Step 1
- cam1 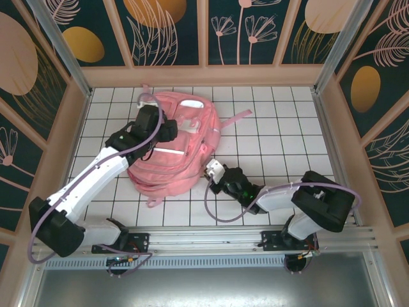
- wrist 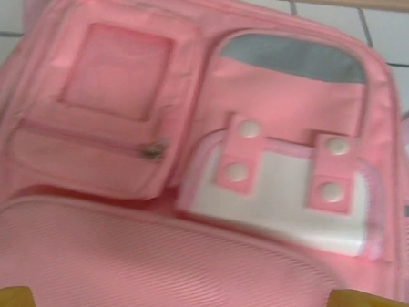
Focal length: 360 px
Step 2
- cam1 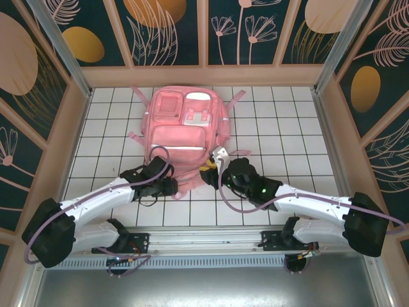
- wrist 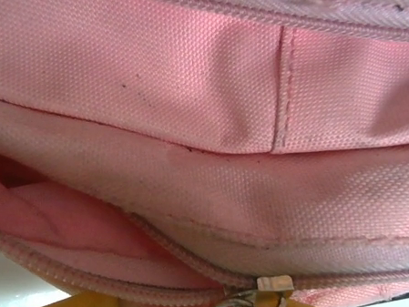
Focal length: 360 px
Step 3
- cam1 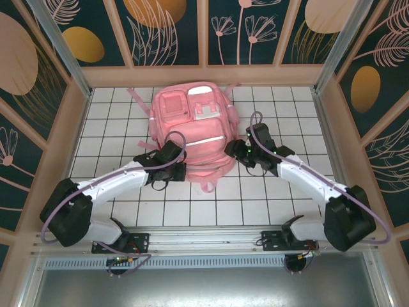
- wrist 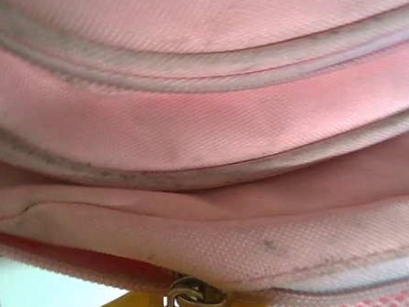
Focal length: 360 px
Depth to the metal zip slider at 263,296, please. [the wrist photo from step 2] 7.5 centimetres.
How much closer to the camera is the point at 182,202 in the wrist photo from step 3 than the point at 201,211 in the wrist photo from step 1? 14.2 centimetres.
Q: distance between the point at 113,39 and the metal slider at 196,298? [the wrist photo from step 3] 5.6 centimetres.
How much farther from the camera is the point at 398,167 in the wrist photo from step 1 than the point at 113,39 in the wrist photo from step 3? 19.1 centimetres.
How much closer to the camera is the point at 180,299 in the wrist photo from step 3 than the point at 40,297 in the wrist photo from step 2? 3.7 centimetres.
